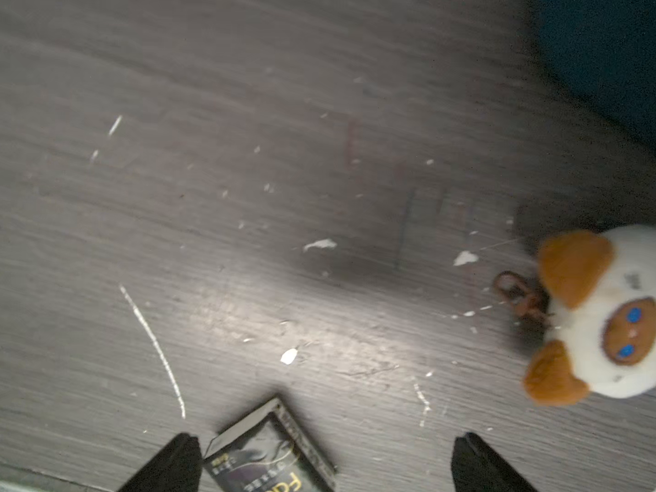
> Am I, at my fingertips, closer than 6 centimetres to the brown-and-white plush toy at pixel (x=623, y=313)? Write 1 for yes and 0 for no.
0
